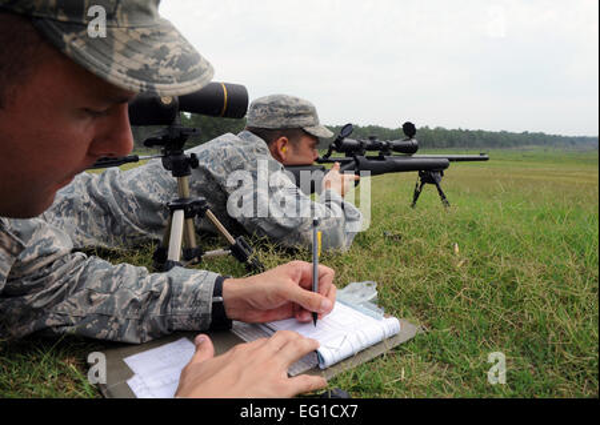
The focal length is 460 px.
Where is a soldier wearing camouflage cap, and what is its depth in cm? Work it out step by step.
Position in the image: (218, 185)
Edge pixels: (44, 215), (356, 177)
Size in pixels = sqrt((356 - 44)^2 + (215 - 177)^2) = 314 px
True size ≈ 99.1 cm
Distance from the camera = focal length * true size / size in pixels = 460 * 99.1 / 314 = 145.2 cm
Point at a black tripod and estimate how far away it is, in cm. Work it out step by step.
Position in the image: (190, 209)
Edge pixels: (163, 129), (206, 257)
Size in pixels = sqrt((206 - 163)^2 + (257 - 129)^2) = 135 px
True size ≈ 33.7 cm
Distance from the camera = focal length * true size / size in pixels = 460 * 33.7 / 135 = 114.8 cm
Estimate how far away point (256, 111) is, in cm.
167.2
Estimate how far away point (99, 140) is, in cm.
65.0
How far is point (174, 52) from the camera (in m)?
0.639
